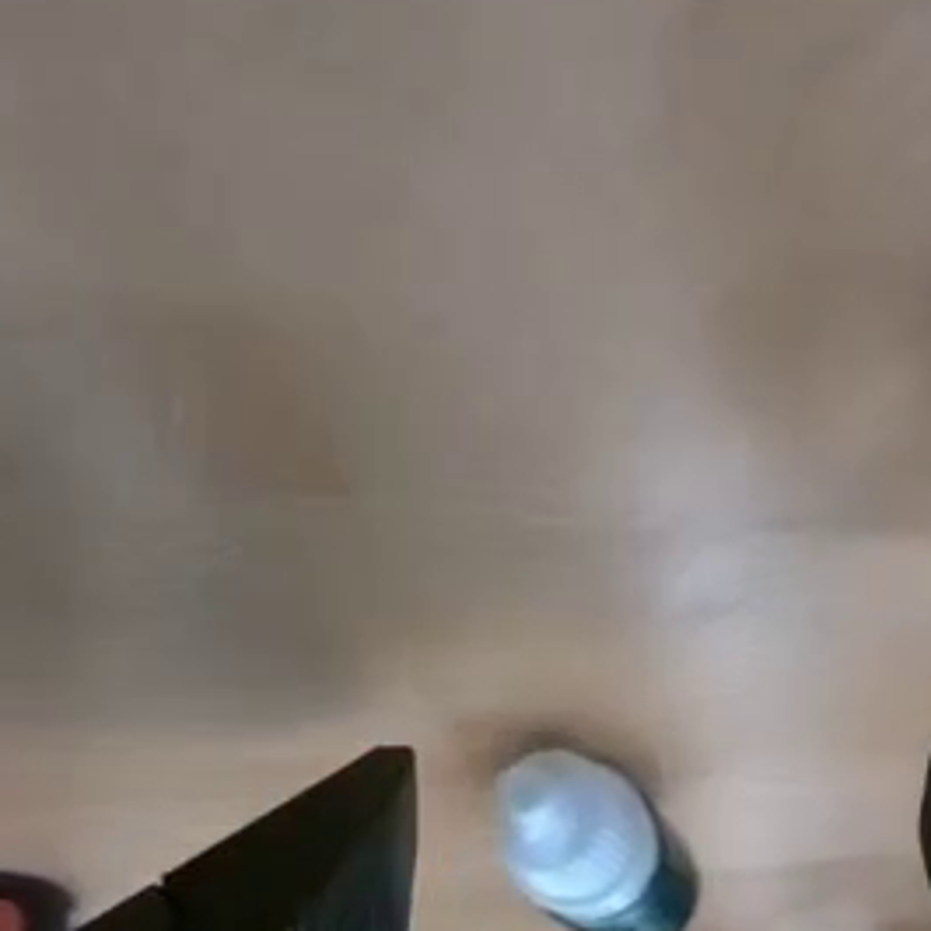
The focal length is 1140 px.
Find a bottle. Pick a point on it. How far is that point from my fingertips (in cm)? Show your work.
Where the fingertips would meet: at (637, 788), depth ≈ 11.0 cm
Bottle: at (596, 855), depth ≈ 12.7 cm
Forward = object depth − fingertip depth = 12.7 − 11.0 = 1.7 cm
Right of the fingertips ≈ -0.3 cm
Down from the fingertips ≈ 1.1 cm
Total distance = √(forward² + right² + down²) = √(1.7² + (-0.3)² + 1.1²) = 2.0 cm
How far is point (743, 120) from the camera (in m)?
0.062
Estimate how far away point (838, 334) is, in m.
0.080
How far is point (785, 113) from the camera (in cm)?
6.2
